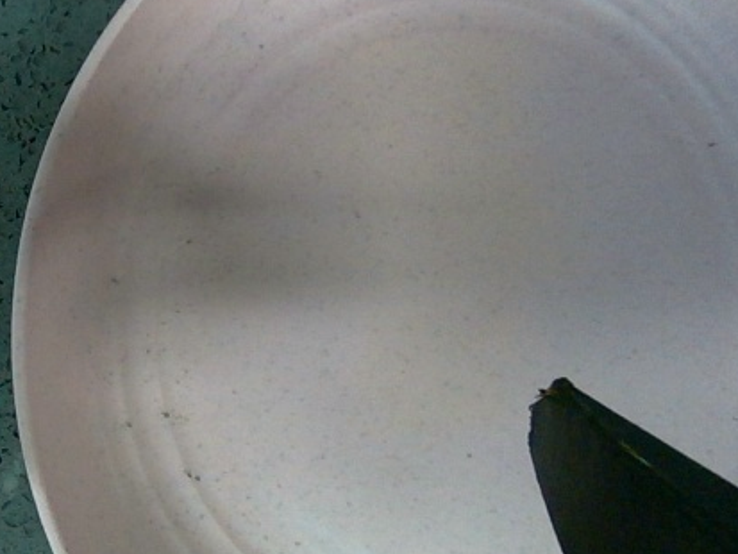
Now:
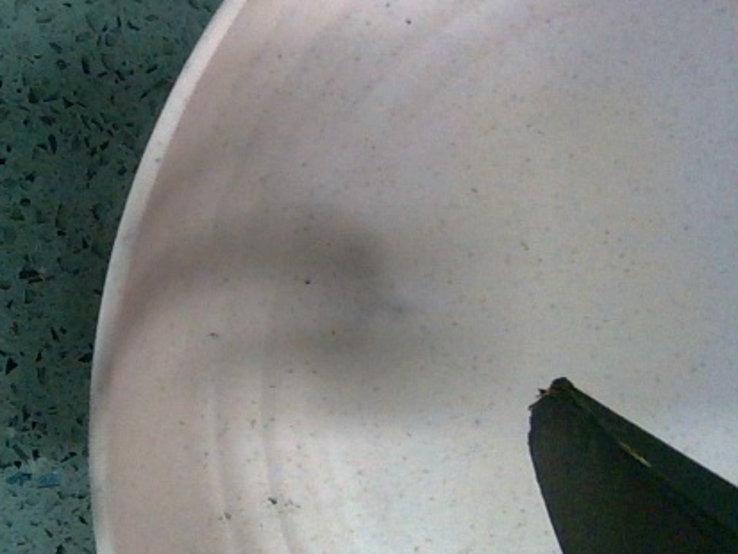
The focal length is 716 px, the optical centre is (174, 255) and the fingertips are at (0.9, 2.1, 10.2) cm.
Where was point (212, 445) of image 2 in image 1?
[116, 368]
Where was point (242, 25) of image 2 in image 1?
[124, 44]
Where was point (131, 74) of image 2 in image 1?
[53, 85]
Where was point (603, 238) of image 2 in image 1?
[417, 209]
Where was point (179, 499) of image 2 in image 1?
[89, 408]
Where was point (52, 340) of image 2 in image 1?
out of view
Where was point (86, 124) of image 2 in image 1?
[19, 123]
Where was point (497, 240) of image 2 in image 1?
[335, 210]
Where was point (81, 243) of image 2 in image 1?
[14, 214]
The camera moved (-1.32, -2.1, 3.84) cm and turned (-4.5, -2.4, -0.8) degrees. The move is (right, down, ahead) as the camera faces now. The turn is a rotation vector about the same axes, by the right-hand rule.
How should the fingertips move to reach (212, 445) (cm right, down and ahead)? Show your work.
In image 1: (116, 368)
Lens distortion: small
With the camera's turn undone = (116, 368) rotated by (4.5, 2.4, 0.8) degrees = (145, 310)
Disparity in y = 310 − 445 = -135 px
Pixels from centre = 310 − 255 = 55 px
Depth = (focal length × move down − pixels from centre × move ahead) / disparity = (716 × (-2.1) − 55 × 3.84) / (-135) = (-1503.6 − 211.2) / (-135) = -1714.8 / (-135) = 12.7 cm
Right of the camera = (x − centre x) × depth / focal length = (212 − 174) × 12.7 / 716 = 0.7 cm
Down from the camera = (y − centre y) × depth / focal length = (445 − 255) × 12.7 / 716 = 3.4 cm
Offset = (right, down, depth) − fingertips = (0.7, 3.4, 12.7) − (0.9, 2.1, 10.2) = (-0.2, 1.3, 2.5) cm
Between the fingers? no
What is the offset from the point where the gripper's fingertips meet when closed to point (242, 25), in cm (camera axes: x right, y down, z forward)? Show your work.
In image 1: (124, 44)
Lens distortion: small
With the camera's turn undone = (124, 44) rotated by (4.5, 2.4, 0.8) degrees = (157, -19)
Disparity in x = 157 − 242 = -85 px
Pixels from centre = 157 − 174 = -17 px
Depth = (focal length × move right − pixels from centre × move ahead) / disparity = (716 × (-1.32) − (-17) × 3.84) / (-85) = (-945.12 − (-65.28)) / (-85) = -879.84 / (-85) = 10.4 cm
Right of the camera = (x − centre x) × depth / focal length = (242 − 174) × 10.4 / 716 = 1.0 cm
Down from the camera = (y − centre y) × depth / focal length = (25 − 255) × 10.4 / 716 = -3.3 cm
Offset = (right, down, depth) − fingertips = (1.0, -3.3, 10.4) − (0.9, 2.1, 10.2) = (0.1, -5.4, 0.2) cm
Between the fingers? no
